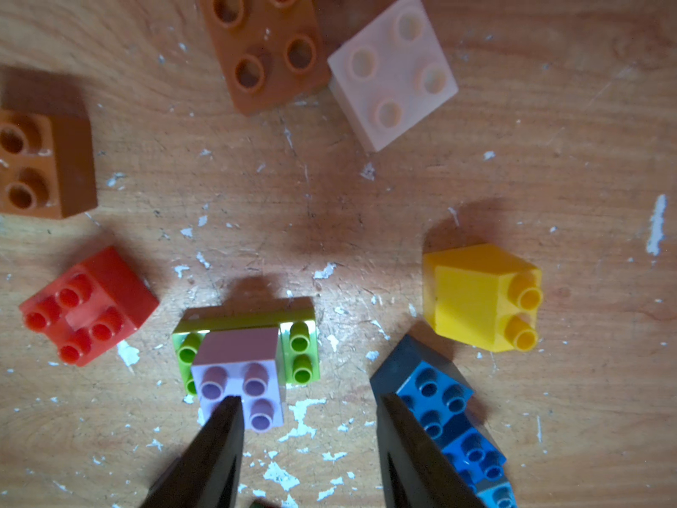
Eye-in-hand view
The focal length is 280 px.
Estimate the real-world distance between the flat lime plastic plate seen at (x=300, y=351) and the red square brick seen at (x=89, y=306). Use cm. 8.5 cm.
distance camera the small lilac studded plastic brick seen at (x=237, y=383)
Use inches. 4.2 in.
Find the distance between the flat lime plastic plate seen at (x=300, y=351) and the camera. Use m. 0.125 m.
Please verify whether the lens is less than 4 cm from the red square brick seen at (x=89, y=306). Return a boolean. False
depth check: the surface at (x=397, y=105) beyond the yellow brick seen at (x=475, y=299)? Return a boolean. False
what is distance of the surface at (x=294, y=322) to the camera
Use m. 0.127 m.
